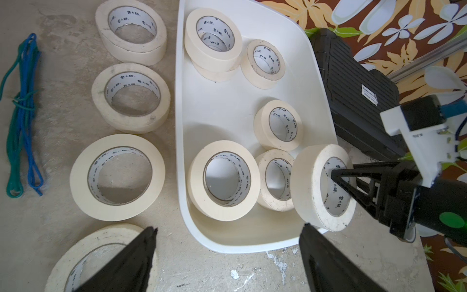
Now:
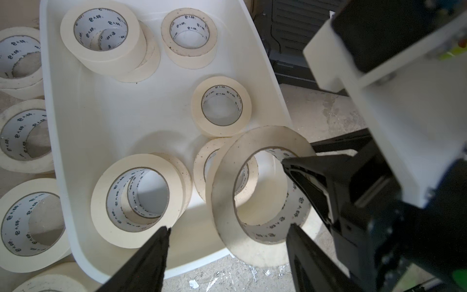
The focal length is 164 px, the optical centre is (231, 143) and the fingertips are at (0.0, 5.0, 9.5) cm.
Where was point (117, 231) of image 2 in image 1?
[209, 201]
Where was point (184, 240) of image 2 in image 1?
[237, 229]
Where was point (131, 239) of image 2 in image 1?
[220, 211]
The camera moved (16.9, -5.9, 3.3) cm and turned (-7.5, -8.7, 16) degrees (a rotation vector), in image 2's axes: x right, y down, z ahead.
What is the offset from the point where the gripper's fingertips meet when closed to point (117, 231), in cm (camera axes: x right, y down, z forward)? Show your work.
Match in image 1: (209, 201)
Lens distortion: small
With the camera's turn undone = (209, 201) rotated by (7.5, 8.7, -16) degrees = (247, 178)
Shift in x = 247 - 117 = 130 px
Pixels from centre = 247 - 231 = 16 px
Depth = (focal length × move right - pixels from centre × move ahead) / shift = (164 × 16.9 - 16 × 3.3) / 130 = (2771.6 - 52.8) / 130 = 2718.8 / 130 = 20.9 cm
Right of the camera ≈ -14.6 cm
Down from the camera ≈ 10.6 cm
From the fingertips = (right, down, depth) - fingertips = (-14.6, 10.6, 20.9) - (0.0, 5.0, 9.5) = (-14.6, 5.6, 11.4) cm
Would closing now pinch that exact spot? no
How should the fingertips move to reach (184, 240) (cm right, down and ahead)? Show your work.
Match in image 1: (237, 229)
Lens distortion: small
With the camera's turn undone = (237, 229) rotated by (7.5, 8.7, -16) degrees = (281, 197)
Shift in x = 281 - 184 = 97 px
Pixels from centre = 281 - 231 = 50 px
Depth = (focal length × move right - pixels from centre × move ahead) / shift = (164 × 16.9 - 50 × 3.3) / 97 = (2771.6 - 165) / 97 = 2606.6 / 97 = 26.9 cm
Right of the camera ≈ -7.8 cm
Down from the camera ≈ 15.0 cm
From the fingertips = (right, down, depth) - fingertips = (-7.8, 15.0, 26.9) - (0.0, 5.0, 9.5) = (-7.8, 10.0, 17.4) cm
Would closing now pinch that exact spot? no
